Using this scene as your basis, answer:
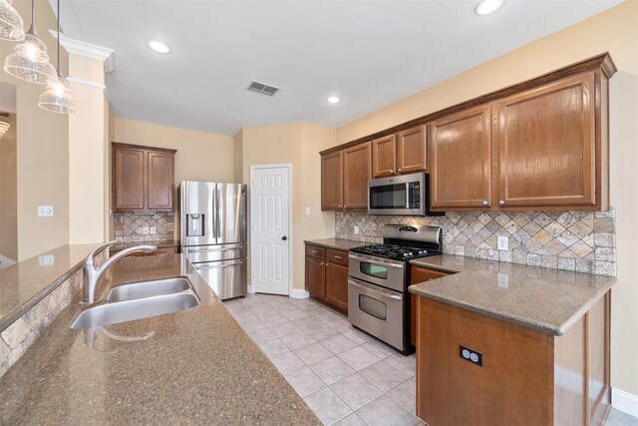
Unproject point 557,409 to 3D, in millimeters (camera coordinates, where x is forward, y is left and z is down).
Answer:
(1149, -1026, 844)

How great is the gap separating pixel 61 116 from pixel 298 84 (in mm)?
2255

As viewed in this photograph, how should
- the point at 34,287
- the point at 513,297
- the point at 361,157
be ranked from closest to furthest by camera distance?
the point at 34,287 → the point at 513,297 → the point at 361,157

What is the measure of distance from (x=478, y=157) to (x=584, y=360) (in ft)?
4.84

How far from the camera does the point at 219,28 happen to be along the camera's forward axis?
2064mm

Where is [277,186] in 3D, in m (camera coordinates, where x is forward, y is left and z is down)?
(4.25, 0.66, -0.43)

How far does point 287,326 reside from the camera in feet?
10.2

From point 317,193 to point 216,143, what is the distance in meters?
2.06

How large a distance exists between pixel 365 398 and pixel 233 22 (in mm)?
2932

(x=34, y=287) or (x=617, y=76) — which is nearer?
(x=34, y=287)

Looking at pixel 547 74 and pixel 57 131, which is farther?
pixel 57 131

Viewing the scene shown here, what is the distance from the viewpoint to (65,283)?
1230 millimetres

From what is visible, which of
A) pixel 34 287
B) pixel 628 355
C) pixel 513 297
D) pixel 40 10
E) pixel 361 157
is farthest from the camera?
pixel 361 157

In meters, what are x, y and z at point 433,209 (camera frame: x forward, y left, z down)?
(2.59, -1.10, -0.04)

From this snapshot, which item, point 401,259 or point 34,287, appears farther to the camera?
point 401,259

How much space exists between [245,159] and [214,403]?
13.3ft

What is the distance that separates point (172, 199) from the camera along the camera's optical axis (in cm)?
398

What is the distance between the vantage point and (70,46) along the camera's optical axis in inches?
89.0

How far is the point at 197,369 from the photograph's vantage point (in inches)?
29.0

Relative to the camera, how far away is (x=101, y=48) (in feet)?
7.55

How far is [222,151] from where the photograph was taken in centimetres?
480

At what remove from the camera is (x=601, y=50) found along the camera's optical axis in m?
1.87

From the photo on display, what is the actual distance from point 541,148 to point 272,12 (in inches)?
83.1
